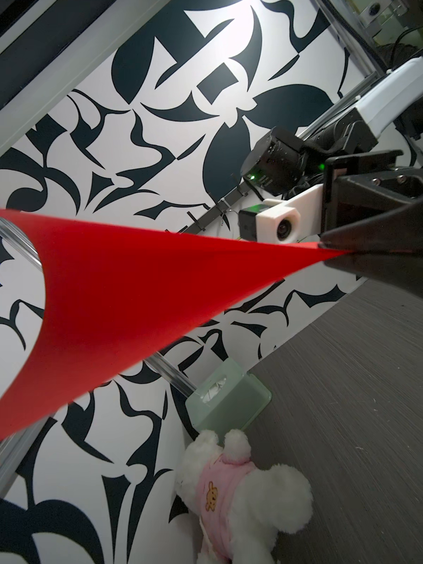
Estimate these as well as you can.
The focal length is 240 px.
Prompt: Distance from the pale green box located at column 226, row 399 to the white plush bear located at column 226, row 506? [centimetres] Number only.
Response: 20.7

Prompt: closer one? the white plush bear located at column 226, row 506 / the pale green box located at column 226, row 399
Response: white plush bear

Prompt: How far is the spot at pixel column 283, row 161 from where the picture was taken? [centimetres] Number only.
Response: 25.6

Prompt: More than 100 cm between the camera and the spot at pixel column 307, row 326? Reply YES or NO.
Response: NO

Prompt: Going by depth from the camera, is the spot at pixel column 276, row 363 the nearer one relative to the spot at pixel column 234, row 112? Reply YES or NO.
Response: NO

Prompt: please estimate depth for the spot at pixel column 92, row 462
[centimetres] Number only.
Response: 48.0

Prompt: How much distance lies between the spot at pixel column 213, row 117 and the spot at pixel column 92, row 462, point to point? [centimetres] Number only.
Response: 84.8

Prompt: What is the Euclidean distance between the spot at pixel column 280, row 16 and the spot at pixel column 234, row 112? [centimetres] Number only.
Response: 26.4

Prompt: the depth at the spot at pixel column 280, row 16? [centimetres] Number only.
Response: 55.6

